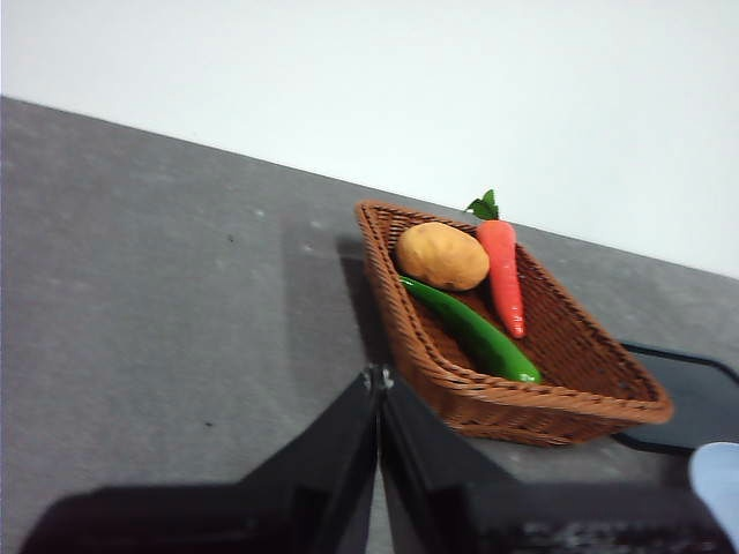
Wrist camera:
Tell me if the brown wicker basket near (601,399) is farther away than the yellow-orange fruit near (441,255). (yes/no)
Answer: no
